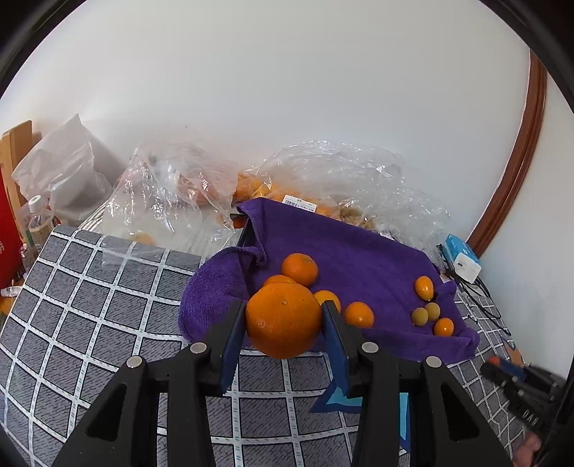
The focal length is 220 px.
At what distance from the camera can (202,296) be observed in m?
0.16

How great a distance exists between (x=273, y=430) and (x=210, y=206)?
0.25 m

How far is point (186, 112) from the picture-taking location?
34.0 cm

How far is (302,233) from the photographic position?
0.33 meters

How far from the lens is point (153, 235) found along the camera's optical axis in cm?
22.7

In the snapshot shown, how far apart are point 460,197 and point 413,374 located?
2.123ft

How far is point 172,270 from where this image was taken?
207mm

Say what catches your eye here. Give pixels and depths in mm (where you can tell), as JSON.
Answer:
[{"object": "purple towel-lined tray", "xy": [344, 248], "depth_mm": 345}, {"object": "grey checked cloth", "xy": [90, 287]}]

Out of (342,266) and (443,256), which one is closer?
(342,266)

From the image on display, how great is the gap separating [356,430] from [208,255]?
23.2cm

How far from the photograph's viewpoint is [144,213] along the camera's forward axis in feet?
0.76

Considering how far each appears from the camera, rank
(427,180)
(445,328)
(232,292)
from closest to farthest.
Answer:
(232,292)
(445,328)
(427,180)

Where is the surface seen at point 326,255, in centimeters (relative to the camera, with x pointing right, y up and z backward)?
(6.0, -0.9, -31.5)

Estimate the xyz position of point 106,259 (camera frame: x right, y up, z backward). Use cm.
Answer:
(-18.8, -1.1, -17.7)

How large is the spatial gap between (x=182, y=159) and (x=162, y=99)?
0.652ft

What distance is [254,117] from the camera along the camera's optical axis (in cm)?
36.1

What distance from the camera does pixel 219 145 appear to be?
38.8cm

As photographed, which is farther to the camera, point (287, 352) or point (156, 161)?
point (156, 161)
